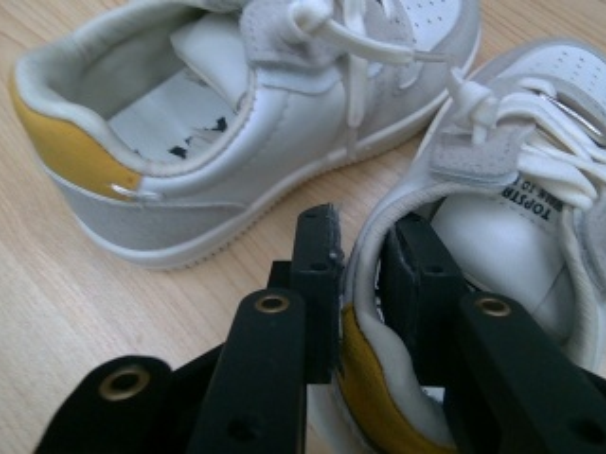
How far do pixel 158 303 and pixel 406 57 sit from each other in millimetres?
113

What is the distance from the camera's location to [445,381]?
7.6 cm

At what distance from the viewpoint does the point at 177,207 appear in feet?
0.359

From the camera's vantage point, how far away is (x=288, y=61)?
0.328ft

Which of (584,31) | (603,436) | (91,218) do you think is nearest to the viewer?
(603,436)

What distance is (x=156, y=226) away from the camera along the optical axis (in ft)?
0.379

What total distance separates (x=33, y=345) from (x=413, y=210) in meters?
0.132

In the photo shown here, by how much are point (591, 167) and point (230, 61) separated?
0.308 feet

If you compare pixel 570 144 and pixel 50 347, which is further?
pixel 50 347

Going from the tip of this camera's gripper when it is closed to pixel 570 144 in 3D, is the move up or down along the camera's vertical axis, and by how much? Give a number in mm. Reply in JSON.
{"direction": "up", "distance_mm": 26}

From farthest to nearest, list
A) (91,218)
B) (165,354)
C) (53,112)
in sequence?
(165,354) > (91,218) > (53,112)

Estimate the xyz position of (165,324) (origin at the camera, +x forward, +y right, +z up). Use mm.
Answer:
(144, -47, -34)

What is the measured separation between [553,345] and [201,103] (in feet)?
0.432

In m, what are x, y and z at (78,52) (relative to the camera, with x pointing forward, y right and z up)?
(0.109, -0.058, 0.045)

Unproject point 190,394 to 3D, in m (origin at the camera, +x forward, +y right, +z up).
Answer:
(0.064, -0.017, -0.026)

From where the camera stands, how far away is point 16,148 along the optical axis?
0.546 feet

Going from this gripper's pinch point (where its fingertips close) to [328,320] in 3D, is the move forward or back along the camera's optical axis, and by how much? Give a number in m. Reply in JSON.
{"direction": "back", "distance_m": 0.032}

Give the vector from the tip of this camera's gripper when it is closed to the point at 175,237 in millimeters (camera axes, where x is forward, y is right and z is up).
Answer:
(12, -53, 3)

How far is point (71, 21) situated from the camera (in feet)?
0.616

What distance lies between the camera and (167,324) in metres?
0.144

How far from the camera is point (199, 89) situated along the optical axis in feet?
0.489

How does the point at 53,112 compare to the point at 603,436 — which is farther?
the point at 53,112

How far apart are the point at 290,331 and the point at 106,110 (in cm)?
10.6

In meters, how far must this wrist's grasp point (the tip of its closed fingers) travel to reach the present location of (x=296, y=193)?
0.053

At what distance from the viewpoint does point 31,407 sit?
13.6 cm

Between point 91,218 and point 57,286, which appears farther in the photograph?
point 57,286

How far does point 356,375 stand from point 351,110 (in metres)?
0.076
